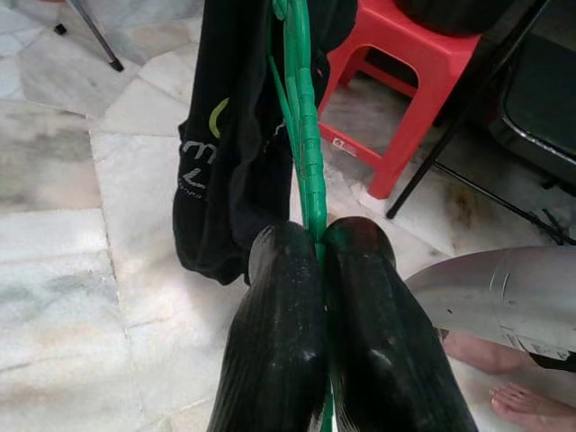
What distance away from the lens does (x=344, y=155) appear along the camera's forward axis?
110.7 centimetres

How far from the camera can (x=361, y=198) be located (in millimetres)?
1032

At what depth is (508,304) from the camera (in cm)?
33.0

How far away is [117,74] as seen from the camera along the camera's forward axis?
102.9 cm

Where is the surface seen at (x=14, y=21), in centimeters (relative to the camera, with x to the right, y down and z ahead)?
(-79.6, -55.5, 104.1)

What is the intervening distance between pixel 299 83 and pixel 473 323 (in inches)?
13.80

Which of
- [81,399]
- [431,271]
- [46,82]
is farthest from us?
[46,82]

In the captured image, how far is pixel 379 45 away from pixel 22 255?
876 mm

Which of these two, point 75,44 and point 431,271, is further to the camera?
point 75,44

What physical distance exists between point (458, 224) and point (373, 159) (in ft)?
1.072

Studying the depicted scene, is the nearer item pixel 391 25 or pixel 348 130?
pixel 391 25

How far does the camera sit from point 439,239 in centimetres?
100.7

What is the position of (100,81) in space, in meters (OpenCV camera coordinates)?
(-0.534, -0.371, 1.005)

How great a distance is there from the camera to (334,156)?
1.098m

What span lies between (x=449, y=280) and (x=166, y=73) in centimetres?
99.6

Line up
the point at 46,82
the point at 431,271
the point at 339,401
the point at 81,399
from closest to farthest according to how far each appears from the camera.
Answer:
the point at 339,401
the point at 431,271
the point at 81,399
the point at 46,82

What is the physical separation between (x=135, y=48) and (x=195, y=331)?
33.80 inches

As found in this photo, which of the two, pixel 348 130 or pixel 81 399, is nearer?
pixel 81 399

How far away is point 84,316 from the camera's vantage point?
731 mm

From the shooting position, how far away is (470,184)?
0.927 m

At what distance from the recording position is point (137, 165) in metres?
0.912

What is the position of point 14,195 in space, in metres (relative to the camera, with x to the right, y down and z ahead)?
(-0.629, -0.043, 0.819)

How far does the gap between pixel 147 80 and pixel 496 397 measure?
1188 mm
